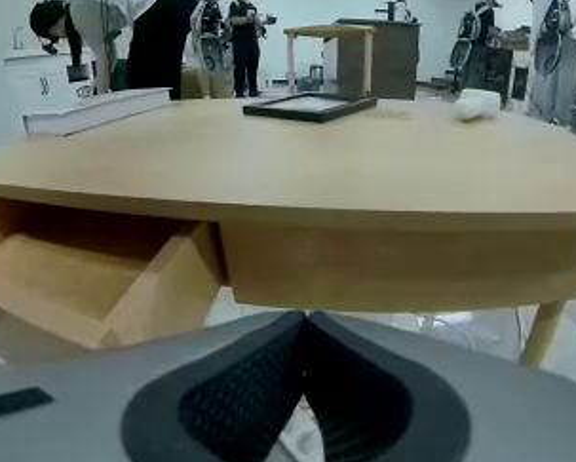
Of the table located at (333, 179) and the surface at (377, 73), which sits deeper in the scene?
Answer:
The surface at (377, 73) is more distant.
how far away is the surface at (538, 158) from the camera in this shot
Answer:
I'd say 24 cm.
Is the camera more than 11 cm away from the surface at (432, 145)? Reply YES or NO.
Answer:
YES
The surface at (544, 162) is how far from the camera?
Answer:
Somewhere near 23 cm.
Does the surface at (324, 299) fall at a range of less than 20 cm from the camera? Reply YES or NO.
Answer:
NO
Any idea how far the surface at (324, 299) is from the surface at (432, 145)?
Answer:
I'd say 20 cm.
